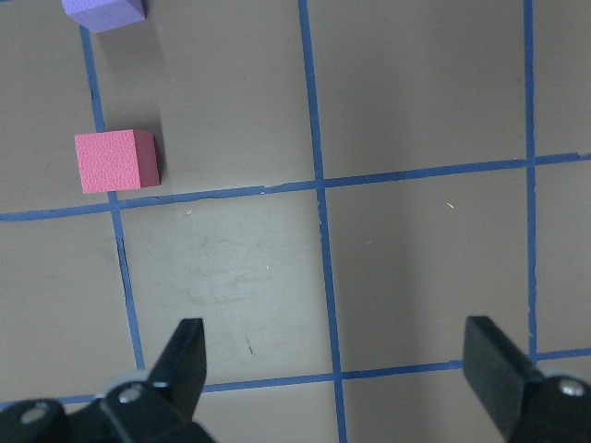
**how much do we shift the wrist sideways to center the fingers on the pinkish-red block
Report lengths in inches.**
The left-right offset of the pinkish-red block with respect to the end effector is 8.0 in left.

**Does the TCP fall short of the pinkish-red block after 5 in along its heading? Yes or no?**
yes

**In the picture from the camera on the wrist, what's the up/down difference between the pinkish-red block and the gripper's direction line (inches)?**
Aligning the fingers with the pinkish-red block, as seen in the wrist camera, takes a vertical move of 1.6 in up.

